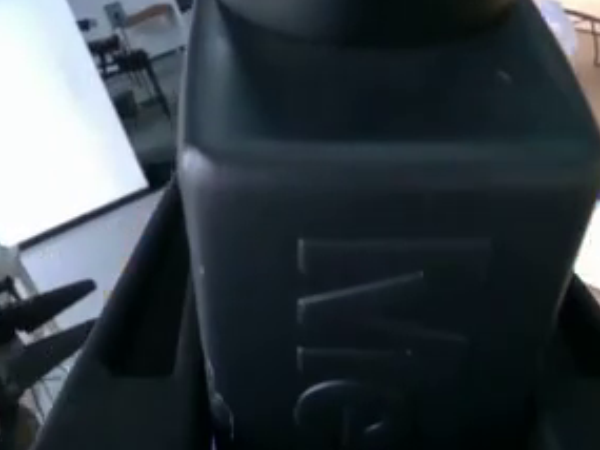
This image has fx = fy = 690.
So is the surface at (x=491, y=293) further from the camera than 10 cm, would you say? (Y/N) N.
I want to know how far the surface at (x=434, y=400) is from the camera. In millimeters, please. Looking through the camera, the surface at (x=434, y=400) is about 74 mm away.
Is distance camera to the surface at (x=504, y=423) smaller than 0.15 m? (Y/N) Y.
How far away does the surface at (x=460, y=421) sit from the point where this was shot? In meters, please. The surface at (x=460, y=421) lies at roughly 0.077 m from the camera.
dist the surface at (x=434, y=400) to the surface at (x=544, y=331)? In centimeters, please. The direct distance between the surface at (x=434, y=400) and the surface at (x=544, y=331) works out to 1.4 cm.
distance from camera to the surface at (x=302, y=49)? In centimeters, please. The depth of the surface at (x=302, y=49) is 6.3 cm.
